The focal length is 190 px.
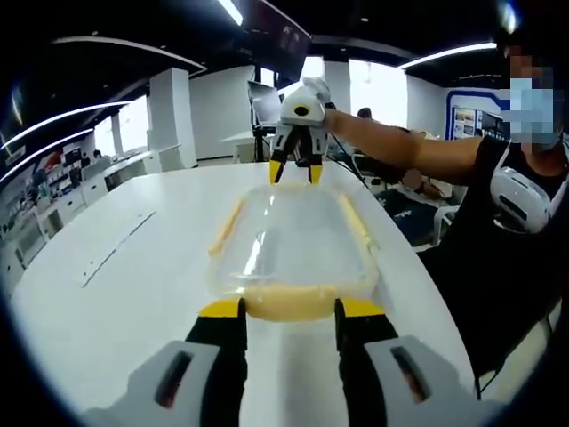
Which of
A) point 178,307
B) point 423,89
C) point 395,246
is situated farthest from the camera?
point 423,89

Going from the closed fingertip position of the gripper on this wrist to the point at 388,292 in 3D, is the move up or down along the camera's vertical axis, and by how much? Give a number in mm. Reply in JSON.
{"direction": "down", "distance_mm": 46}

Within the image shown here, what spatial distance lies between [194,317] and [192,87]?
5.371m

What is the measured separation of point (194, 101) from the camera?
12.395 feet

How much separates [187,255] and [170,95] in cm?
425.9

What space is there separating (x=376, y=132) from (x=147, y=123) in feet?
17.884

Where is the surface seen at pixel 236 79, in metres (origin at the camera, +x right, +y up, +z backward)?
(-1.283, 3.255, -3.636)

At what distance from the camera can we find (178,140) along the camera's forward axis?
3264mm

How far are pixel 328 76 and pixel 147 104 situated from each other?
4761 mm

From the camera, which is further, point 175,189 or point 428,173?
point 175,189

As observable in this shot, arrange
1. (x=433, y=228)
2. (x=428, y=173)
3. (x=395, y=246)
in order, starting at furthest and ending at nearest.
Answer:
(x=433, y=228), (x=428, y=173), (x=395, y=246)

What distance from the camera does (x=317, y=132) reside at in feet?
1.016

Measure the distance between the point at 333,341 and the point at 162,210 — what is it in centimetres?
47.8

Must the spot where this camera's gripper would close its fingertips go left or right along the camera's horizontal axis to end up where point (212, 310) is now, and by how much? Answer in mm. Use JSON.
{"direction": "left", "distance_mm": 40}

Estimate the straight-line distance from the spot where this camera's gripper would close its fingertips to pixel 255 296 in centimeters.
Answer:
2.4

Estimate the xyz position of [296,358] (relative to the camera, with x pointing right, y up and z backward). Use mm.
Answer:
(7, -132, -132)

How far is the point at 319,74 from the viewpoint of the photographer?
374.8 centimetres

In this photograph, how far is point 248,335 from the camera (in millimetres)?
154

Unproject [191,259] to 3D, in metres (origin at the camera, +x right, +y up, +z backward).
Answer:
(-0.151, -0.072, -0.256)

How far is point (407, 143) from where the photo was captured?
33.4 centimetres

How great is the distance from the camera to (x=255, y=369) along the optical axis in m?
0.121

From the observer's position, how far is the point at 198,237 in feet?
1.002

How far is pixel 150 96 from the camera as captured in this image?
2710mm

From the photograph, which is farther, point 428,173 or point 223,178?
point 223,178

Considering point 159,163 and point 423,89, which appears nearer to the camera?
point 159,163

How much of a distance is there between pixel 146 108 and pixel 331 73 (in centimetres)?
489.1

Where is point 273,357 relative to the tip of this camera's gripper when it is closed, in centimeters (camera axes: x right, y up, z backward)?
(-1.2, -8.2, -0.9)
